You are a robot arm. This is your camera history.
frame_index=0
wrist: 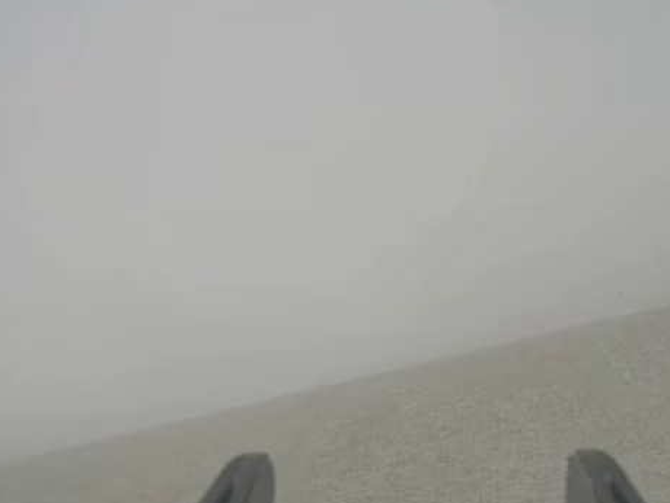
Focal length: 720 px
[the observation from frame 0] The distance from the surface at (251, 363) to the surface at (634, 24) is 386 millimeters.
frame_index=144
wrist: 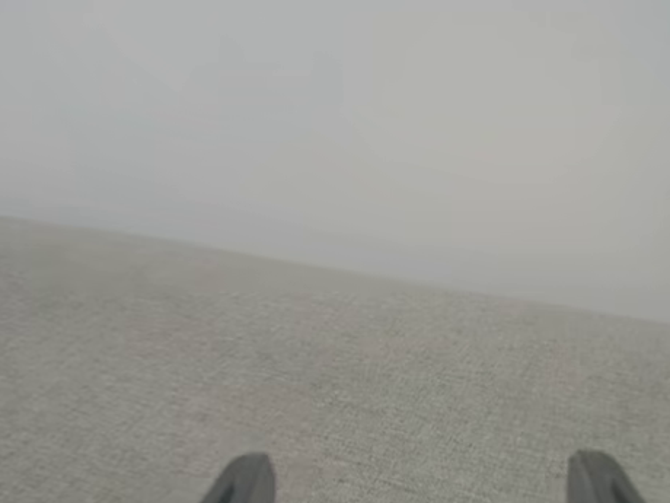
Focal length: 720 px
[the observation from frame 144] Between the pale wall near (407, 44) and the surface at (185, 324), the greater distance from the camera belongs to the pale wall near (407, 44).
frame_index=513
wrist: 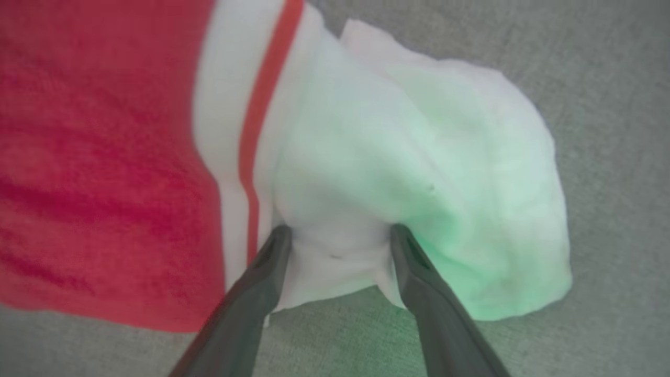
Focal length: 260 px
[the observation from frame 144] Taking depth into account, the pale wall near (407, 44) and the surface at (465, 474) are 273 millimeters apart.
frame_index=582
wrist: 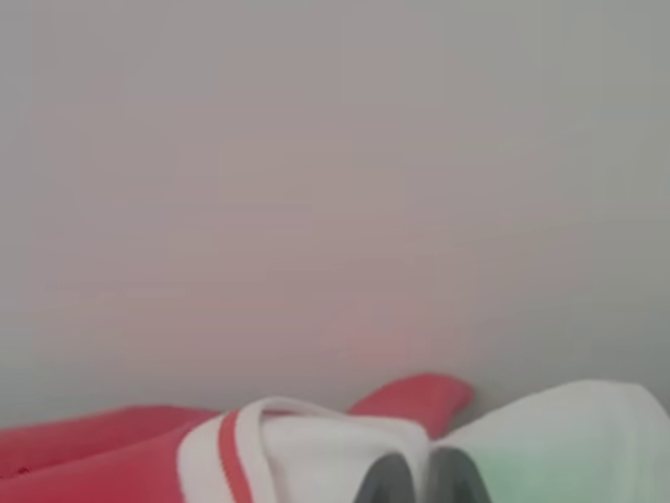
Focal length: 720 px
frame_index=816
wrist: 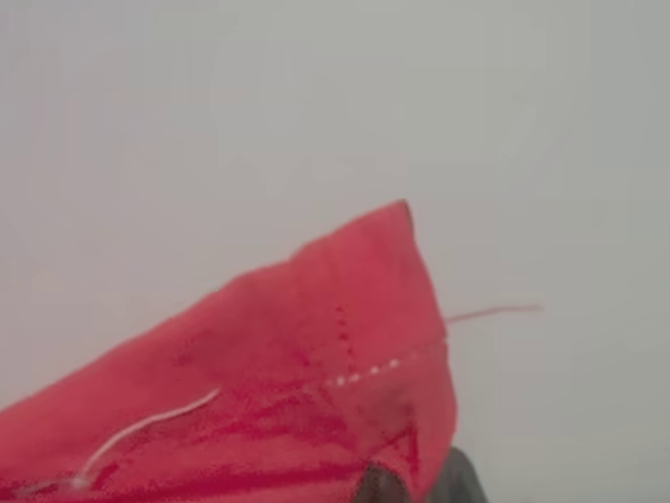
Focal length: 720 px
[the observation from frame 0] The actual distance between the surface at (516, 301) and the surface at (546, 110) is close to 146 millimeters.
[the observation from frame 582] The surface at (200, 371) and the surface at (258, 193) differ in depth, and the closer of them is the surface at (258, 193).
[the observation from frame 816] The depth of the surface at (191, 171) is 286 millimeters.
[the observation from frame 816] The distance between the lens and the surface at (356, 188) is 288 millimeters.
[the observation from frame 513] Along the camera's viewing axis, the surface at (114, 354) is 114 millimeters out.
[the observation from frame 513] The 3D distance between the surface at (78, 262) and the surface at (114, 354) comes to 46 millimeters.
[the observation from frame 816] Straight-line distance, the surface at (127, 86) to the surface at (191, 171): 37 millimeters.
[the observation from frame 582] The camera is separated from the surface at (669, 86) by 284 millimeters.
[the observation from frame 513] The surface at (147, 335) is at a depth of 112 millimeters.
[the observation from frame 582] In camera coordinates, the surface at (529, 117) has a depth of 302 millimeters.
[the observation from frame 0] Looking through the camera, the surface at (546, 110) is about 500 millimeters away.
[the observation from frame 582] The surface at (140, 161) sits 346 millimeters from the camera.
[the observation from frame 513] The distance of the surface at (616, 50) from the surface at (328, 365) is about 172 millimeters.
